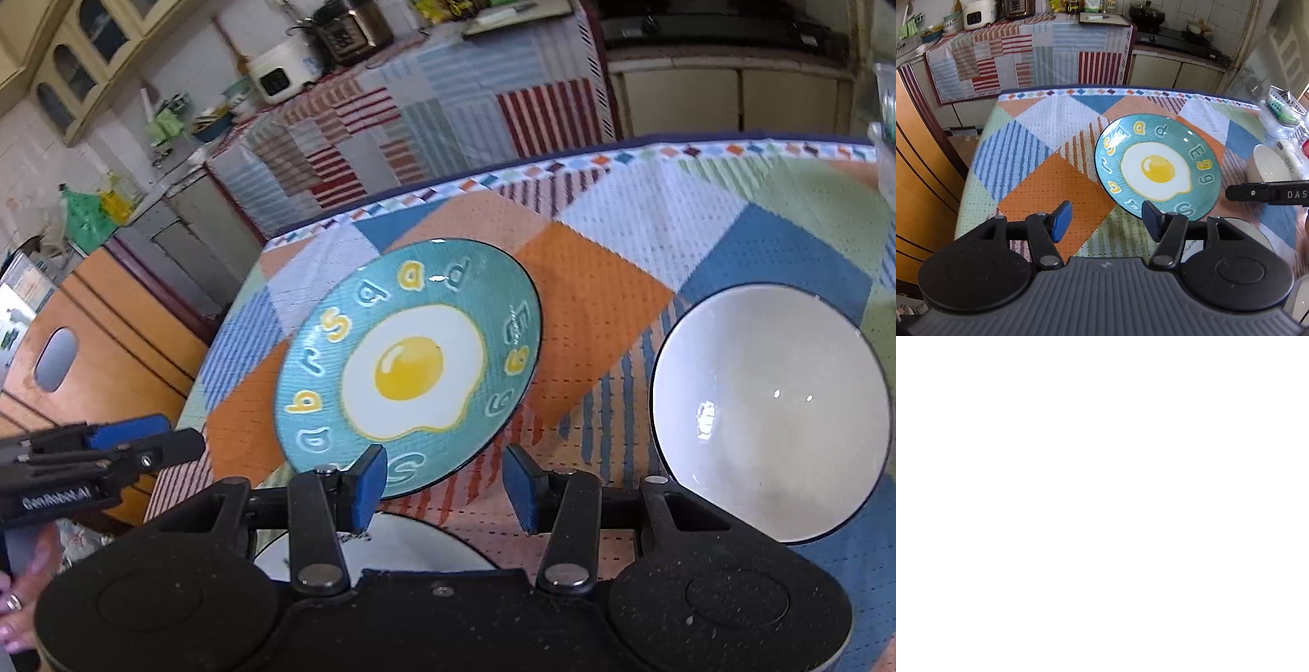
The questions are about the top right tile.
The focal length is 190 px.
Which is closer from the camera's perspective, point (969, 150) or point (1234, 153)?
point (1234, 153)

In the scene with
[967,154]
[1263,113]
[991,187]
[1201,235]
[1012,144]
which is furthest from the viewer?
[967,154]

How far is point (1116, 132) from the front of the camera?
1.002ft

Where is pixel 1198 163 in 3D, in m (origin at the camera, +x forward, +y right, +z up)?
(0.297, 0.158, -0.006)

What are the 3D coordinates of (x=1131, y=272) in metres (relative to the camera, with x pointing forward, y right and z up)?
(0.054, 0.009, -0.037)

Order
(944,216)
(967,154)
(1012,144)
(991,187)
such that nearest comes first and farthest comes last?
(991,187)
(1012,144)
(944,216)
(967,154)

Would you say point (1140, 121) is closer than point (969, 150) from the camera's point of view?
Yes

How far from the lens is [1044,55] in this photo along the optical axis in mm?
956

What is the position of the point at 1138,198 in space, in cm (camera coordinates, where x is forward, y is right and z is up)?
(25.5, 4.6, -5.3)

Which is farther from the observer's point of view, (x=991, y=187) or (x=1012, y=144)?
(x=1012, y=144)

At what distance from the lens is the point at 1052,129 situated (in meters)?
0.331

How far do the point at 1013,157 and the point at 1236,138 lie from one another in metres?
0.465

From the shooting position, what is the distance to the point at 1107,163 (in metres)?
0.275

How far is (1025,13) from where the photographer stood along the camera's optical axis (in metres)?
0.887

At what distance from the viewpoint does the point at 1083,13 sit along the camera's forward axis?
980 mm

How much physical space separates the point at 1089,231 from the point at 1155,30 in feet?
4.404

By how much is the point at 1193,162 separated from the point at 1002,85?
119.8cm

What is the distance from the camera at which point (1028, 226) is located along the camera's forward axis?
0.281ft

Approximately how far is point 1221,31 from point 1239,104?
1.144 metres

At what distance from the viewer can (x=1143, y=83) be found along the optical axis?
1.203 m

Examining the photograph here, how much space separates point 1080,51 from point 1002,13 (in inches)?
27.42

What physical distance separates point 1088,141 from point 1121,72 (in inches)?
37.84

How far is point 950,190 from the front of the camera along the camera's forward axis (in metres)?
0.366
